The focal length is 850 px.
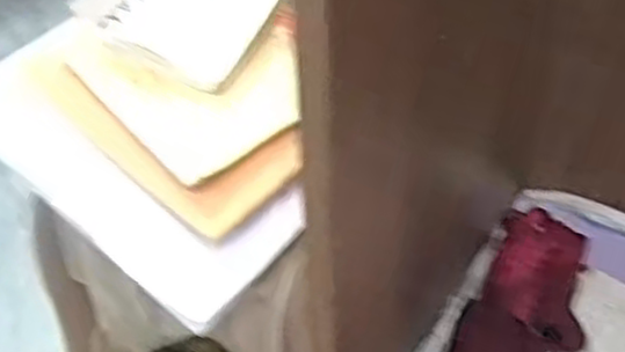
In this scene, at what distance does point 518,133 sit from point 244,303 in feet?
1.005

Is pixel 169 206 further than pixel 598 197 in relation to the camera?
No

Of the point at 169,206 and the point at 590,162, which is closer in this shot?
the point at 169,206

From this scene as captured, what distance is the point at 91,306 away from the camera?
0.643m

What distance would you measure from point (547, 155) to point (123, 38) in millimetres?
373

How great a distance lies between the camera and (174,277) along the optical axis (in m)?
0.468

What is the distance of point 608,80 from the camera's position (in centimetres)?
66.2

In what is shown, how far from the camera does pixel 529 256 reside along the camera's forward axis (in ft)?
2.113

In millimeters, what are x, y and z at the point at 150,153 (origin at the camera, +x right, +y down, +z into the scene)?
(-94, -13, 486)

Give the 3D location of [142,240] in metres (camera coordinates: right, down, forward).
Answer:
(-0.096, 0.036, 0.472)

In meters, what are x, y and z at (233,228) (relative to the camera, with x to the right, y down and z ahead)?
(-0.044, 0.030, 0.472)

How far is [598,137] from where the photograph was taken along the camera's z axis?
0.694 metres

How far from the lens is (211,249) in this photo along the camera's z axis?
471mm

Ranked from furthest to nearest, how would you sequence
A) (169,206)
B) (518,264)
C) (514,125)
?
(514,125)
(518,264)
(169,206)

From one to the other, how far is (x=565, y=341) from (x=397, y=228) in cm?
16.8

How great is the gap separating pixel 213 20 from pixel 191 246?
158mm

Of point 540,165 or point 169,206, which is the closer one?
point 169,206

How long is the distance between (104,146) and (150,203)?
4.5 cm

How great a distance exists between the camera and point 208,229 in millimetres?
464

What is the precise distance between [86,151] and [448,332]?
305 millimetres

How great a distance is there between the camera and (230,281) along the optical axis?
47.2 centimetres

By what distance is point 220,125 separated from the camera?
498mm

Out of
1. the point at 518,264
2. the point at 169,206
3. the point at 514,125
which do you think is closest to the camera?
the point at 169,206
